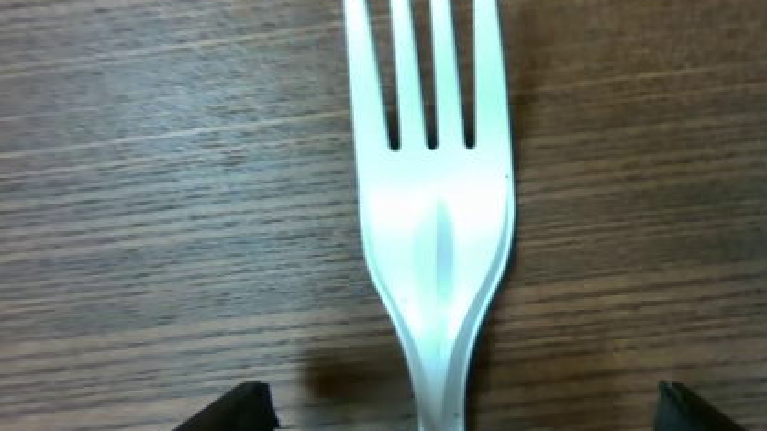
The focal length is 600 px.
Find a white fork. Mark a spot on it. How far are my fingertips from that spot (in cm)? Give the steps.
Where the fingertips would meet: at (460, 411), depth ≈ 9.5 cm
White fork: at (435, 191), depth ≈ 10.3 cm
Forward = object depth - fingertip depth = 10.3 - 9.5 = 0.8 cm
Right of the fingertips ≈ -0.4 cm
Down from the fingertips ≈ -3.5 cm
Total distance = sqrt(forward^2 + right^2 + down^2) = sqrt(0.8^2 + (-0.4)^2 + (-3.5)^2) = 3.6 cm
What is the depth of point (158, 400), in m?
0.112
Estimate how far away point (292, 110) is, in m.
0.107
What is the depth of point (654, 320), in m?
0.107
